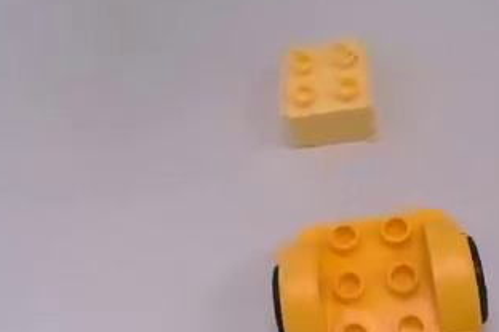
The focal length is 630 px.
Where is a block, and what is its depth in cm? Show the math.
Position in the image: (330, 94)
Edges: (319, 45), (332, 144)
Size in the image = √((332 - 319)² + (144 - 45)²) = 100 px
Real size ≈ 3.9 cm
Depth = focal length · real size / size in the image = 630 · 3.9 / 100 = 24.6 cm
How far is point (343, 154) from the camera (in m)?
0.238
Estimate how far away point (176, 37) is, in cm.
29.0
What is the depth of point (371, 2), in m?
0.283
